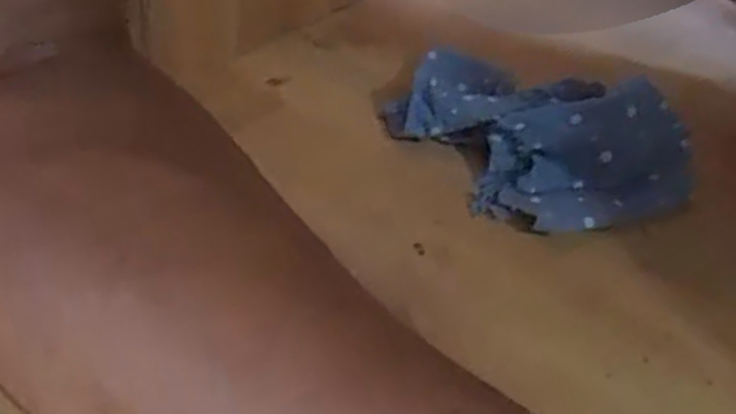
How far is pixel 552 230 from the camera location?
1.505 ft

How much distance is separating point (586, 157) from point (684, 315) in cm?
10.9

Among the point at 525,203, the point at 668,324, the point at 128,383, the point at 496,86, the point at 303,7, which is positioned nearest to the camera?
the point at 128,383

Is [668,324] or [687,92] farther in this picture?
[687,92]

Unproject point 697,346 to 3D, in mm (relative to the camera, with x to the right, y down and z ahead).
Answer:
(168, 71, 410)

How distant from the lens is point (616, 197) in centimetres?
48.3

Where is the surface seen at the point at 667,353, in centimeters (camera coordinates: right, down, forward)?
(15.0, 7.3, 40.4)

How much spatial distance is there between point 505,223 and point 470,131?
0.075 meters

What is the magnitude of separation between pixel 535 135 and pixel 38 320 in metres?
0.365

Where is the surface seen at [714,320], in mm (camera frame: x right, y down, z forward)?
(190, 62, 441)

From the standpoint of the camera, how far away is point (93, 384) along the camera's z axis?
15.7cm

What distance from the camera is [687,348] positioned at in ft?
1.331

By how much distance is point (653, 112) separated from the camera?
1.588 feet

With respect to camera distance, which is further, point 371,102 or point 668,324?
point 371,102

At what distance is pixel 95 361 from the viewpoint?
156mm

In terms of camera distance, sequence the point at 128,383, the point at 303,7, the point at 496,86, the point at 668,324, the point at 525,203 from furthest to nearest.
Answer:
the point at 303,7, the point at 496,86, the point at 525,203, the point at 668,324, the point at 128,383

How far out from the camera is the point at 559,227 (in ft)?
1.501

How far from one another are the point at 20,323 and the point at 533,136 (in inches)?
14.48

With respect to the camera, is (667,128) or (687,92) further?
(687,92)

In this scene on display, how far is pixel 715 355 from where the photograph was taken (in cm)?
41.2

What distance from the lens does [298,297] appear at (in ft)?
0.500

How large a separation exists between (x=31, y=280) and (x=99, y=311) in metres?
0.015

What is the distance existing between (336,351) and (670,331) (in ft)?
1.014
